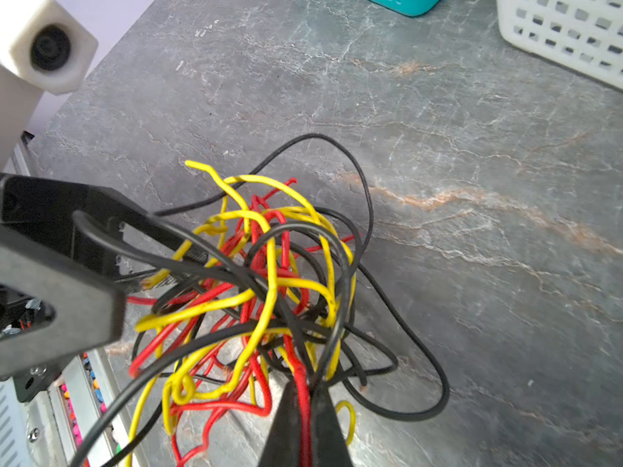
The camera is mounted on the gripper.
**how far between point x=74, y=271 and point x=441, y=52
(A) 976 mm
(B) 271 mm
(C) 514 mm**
B

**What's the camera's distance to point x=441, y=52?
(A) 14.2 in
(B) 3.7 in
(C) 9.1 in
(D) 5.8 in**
C

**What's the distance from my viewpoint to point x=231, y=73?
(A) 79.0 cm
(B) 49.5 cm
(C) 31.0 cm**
C

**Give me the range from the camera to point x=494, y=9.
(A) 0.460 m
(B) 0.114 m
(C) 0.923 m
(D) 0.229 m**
D

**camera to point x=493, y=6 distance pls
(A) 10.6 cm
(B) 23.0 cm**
B

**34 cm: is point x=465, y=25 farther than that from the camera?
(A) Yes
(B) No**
B

